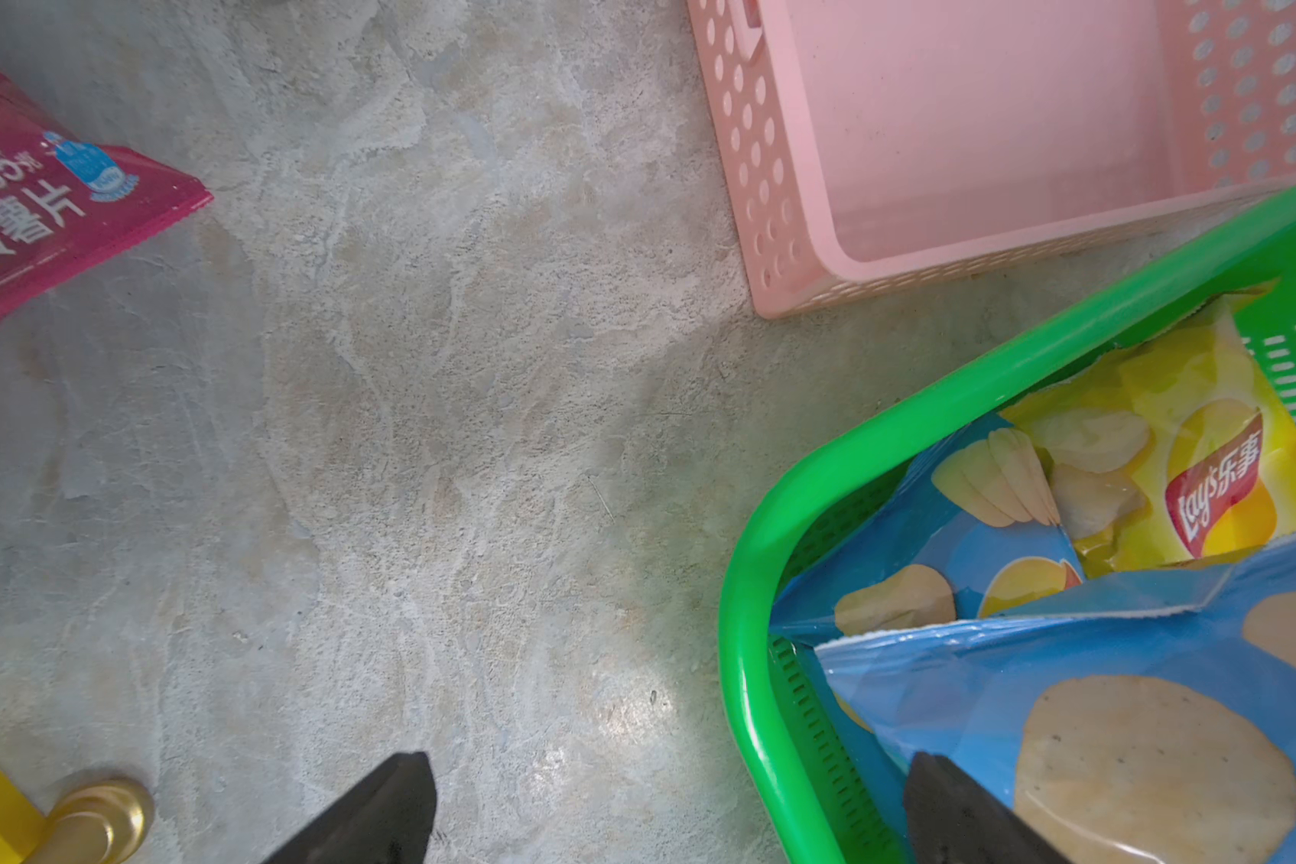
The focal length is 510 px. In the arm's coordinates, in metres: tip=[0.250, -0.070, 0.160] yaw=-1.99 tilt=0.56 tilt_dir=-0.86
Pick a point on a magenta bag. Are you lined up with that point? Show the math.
Magenta bag: pixel (61, 202)
Spot straight below the gripper: (591, 601)
Gap right in the image ≈ -0.165 m
Gap up in the image ≈ 0.131 m
Image right, in the arm's axes = (cos(yaw), sin(yaw)) = (cos(-1.99), sin(-1.99)) = (-0.407, -0.913)
Image up, in the arm's axes = (-sin(yaw), cos(yaw)) = (0.913, -0.407)
Move = gap right * image right + gap up * image up = -0.165 * (-0.407, -0.913) + 0.131 * (0.913, -0.407) = (0.187, 0.097) m
Goal = tip + move = (0.250, -0.070) + (0.187, 0.097) = (0.437, 0.027) m
Distance to move = sqrt(0.187^2 + 0.097^2) = 0.211 m
Lined up (within 0.02 m)? 0.211 >= 0.02, so no
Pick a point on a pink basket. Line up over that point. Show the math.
Pink basket: pixel (943, 138)
Spot straight below the gripper: (591, 601)
Gap right in the image ≈ 0.188 m
Gap up in the image ≈ 0.228 m
Image right, in the arm's axes = (cos(yaw), sin(yaw)) = (cos(-1.99), sin(-1.99)) = (-0.407, -0.913)
Image up, in the arm's axes = (-sin(yaw), cos(yaw)) = (0.913, -0.407)
Move = gap right * image right + gap up * image up = 0.188 * (-0.407, -0.913) + 0.228 * (0.913, -0.407) = (0.132, -0.264) m
Goal = tip + move = (0.250, -0.070) + (0.132, -0.264) = (0.382, -0.334) m
Distance to move = sqrt(0.132^2 + (-0.264)^2) = 0.295 m
Lined up before moving (within 0.02 m)? 0.295 >= 0.02, so no
